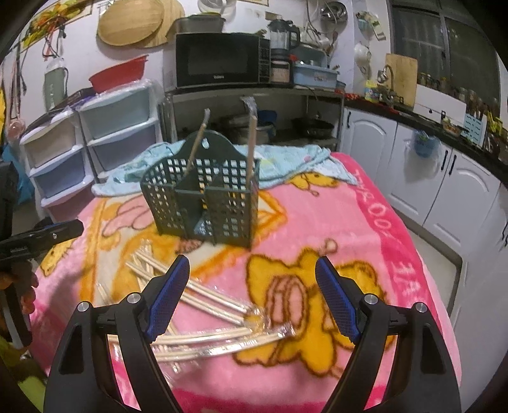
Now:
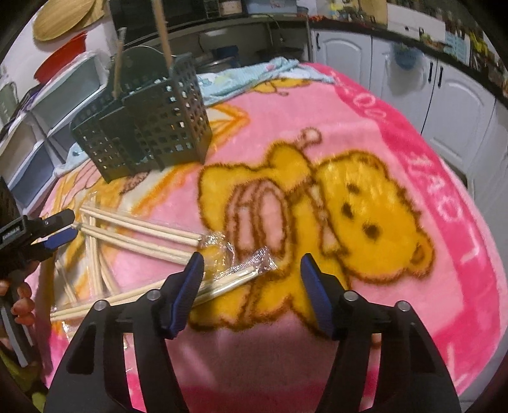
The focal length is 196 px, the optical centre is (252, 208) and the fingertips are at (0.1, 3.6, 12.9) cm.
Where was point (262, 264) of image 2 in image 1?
[286, 331]
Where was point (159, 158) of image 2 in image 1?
[216, 237]
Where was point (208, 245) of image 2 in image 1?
[253, 314]
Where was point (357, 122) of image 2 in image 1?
[366, 235]
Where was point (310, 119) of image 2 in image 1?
[332, 227]
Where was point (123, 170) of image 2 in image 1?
[179, 232]
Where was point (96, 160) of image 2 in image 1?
[156, 215]
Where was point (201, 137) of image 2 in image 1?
[252, 230]
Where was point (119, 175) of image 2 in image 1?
[173, 233]
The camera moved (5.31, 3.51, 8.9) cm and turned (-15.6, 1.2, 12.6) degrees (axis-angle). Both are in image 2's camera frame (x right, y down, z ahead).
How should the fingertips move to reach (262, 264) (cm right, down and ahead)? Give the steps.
Match in image 1: (286, 331)
Lens distortion: too large to triangulate
Depth ≈ 13.5 cm
Right of the camera = (x − centre x) × depth / focal length = (262 − 252) × 13.5 / 196 = 0.7 cm
Down from the camera = (y − centre y) × depth / focal length = (264 − 208) × 13.5 / 196 = 3.9 cm
Offset = (right, down, depth) − fingertips = (0.7, 3.9, 13.5) − (0.1, 3.6, 12.9) = (0.6, 0.3, 0.6) cm
Between the fingers? yes
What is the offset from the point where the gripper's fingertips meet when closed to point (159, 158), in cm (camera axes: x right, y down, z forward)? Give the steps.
Match in image 1: (216, 237)
Lens distortion: too large to triangulate
Depth ≈ 21.7 cm
Right of the camera ≈ -11.4 cm
Down from the camera ≈ -6.2 cm
Offset = (right, down, depth) − fingertips = (-11.4, -6.2, 21.7) − (0.1, 3.6, 12.9) = (-11.5, -9.8, 8.8) cm
Between the fingers? no
